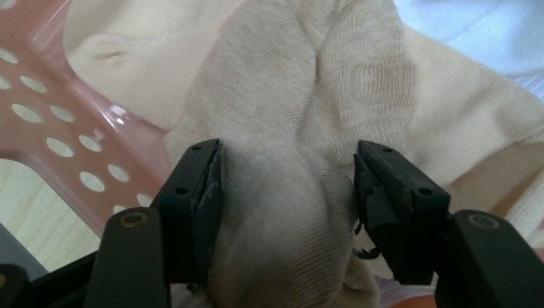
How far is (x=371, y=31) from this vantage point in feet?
0.316

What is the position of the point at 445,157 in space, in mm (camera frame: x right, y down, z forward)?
(57, 1, 107)

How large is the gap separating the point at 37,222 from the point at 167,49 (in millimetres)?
99

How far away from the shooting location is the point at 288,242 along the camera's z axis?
82 mm

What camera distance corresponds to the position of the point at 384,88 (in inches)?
3.74

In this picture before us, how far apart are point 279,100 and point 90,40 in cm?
8.7

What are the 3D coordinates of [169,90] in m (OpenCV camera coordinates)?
(-0.042, -0.026, 0.128)

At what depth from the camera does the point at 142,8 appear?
125mm

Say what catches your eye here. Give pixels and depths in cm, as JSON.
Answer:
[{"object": "pink basket", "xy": [40, 121], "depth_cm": 10.1}, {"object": "beige sock", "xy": [296, 106], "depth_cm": 9.4}]

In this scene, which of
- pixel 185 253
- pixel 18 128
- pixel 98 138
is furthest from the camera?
pixel 98 138

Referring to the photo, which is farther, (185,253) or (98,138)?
(98,138)

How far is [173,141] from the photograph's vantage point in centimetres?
10.6

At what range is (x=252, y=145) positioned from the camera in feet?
0.303

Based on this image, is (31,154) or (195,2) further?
(195,2)

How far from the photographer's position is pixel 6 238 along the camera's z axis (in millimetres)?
65

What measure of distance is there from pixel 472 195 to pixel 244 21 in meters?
0.093

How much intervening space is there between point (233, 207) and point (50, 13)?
0.114 m

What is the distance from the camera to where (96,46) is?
0.126 metres
